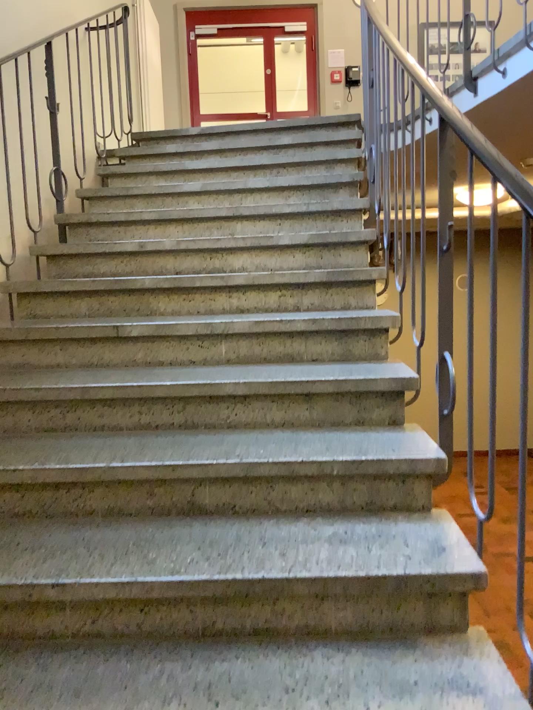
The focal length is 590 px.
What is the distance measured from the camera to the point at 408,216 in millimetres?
1984

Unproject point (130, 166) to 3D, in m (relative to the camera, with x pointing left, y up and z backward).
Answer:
(0.85, 1.14, -3.71)

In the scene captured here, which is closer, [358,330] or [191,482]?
[191,482]

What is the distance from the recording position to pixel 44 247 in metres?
2.84

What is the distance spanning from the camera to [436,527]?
1.52 m

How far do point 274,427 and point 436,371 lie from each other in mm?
523

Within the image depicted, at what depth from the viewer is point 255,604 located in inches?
53.1

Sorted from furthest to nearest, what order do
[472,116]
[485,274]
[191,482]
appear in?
[472,116]
[191,482]
[485,274]

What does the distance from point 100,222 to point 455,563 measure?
2.41 m

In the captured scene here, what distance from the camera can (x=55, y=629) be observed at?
54.0 inches

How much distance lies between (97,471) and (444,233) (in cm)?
114

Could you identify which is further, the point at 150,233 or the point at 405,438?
the point at 150,233

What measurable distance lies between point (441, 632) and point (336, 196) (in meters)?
2.30

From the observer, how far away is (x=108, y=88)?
13.0ft

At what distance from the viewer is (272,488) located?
162 centimetres

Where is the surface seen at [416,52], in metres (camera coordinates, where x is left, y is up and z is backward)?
(-0.88, 1.72, -3.44)

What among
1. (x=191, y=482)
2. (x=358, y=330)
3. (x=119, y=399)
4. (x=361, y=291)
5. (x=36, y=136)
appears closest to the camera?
(x=191, y=482)

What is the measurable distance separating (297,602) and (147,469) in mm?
539

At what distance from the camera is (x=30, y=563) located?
141cm

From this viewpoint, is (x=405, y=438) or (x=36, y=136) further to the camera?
(x=36, y=136)

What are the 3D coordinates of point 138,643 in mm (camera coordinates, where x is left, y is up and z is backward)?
(290, -680, -1355)

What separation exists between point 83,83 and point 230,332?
224 cm

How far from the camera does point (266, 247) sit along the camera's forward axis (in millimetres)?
2695
